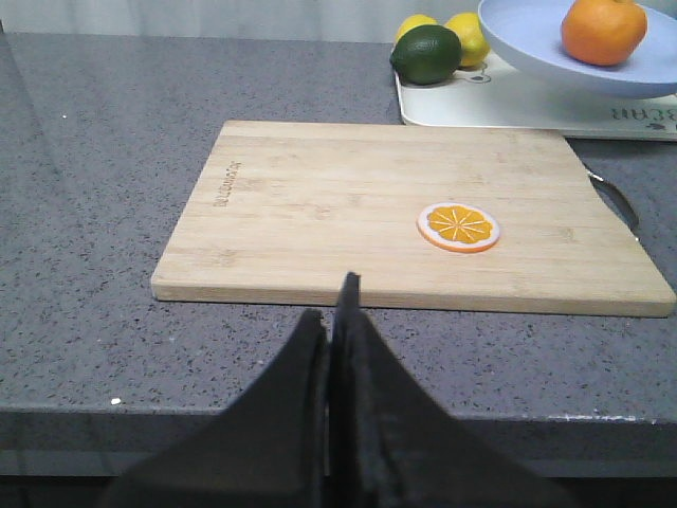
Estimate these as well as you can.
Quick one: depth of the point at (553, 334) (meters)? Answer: About 0.317 meters
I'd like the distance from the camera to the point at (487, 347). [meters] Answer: About 0.308 meters
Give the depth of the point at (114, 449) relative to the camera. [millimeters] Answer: About 287 millimeters
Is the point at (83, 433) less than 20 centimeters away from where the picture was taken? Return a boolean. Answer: False
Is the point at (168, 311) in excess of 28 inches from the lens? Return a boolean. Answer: False
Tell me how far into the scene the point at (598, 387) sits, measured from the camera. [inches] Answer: About 11.3 inches
